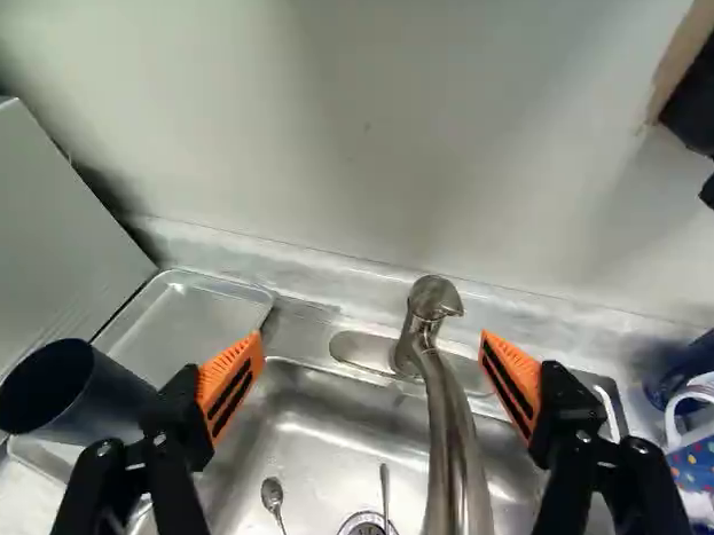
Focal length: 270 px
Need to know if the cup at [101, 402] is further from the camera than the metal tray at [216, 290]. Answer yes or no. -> no
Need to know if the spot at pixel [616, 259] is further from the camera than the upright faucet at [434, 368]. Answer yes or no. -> yes
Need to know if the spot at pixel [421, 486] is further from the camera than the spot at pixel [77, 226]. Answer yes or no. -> yes
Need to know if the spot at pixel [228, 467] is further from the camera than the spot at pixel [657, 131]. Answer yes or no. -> yes
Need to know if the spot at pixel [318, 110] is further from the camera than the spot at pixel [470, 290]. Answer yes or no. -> no
